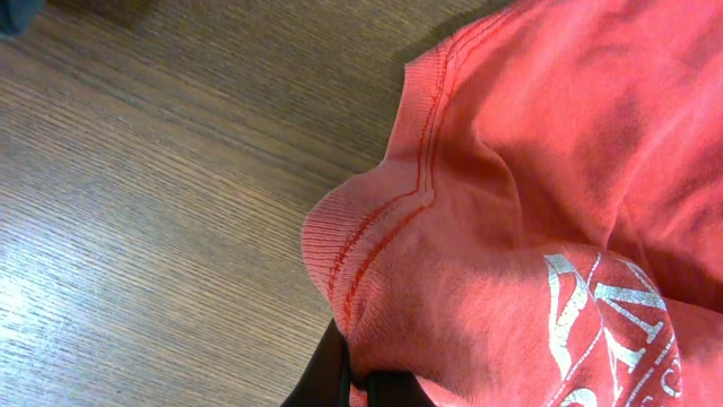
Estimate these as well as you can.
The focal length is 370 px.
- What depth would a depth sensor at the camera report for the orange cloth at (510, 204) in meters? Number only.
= 0.171
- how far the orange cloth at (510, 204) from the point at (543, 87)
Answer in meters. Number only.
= 0.060
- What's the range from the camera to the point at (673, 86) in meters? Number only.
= 0.179
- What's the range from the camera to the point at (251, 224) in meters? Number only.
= 0.177
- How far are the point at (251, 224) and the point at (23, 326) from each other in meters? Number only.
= 0.118
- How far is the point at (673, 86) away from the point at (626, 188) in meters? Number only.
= 0.055
